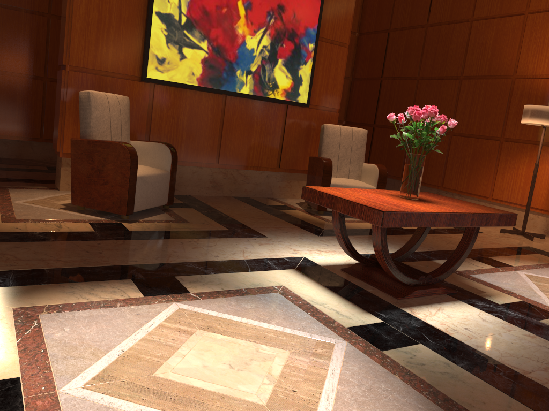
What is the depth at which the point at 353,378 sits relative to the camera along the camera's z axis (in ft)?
5.81

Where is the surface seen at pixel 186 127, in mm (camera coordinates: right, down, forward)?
(-920, -619, 4987)

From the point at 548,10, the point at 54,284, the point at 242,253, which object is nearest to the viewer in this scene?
the point at 54,284

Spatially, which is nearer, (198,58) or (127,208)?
(127,208)

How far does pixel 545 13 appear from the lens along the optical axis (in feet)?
18.9

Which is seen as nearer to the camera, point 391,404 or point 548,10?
point 391,404

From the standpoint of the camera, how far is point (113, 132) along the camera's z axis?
402 centimetres

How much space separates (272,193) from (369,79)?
12.2 feet

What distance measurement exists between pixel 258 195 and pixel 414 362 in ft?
12.5

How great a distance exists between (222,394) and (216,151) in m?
3.85

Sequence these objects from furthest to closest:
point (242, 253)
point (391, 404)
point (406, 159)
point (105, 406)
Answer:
1. point (242, 253)
2. point (406, 159)
3. point (391, 404)
4. point (105, 406)

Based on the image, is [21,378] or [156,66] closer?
[21,378]

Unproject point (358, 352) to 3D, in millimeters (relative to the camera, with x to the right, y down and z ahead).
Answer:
(353, 697, 1985)

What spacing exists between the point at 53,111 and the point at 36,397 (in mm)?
5586

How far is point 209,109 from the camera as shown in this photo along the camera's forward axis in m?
5.08

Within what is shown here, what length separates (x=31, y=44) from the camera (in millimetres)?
6018

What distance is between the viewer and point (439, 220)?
2.61 meters

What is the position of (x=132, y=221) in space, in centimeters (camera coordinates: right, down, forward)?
(-110, 27, 368)

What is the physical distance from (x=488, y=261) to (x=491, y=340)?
1.78 m

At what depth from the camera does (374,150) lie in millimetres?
8172

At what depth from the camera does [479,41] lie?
6.52 meters

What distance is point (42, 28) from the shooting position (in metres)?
6.05

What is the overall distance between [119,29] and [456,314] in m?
3.78
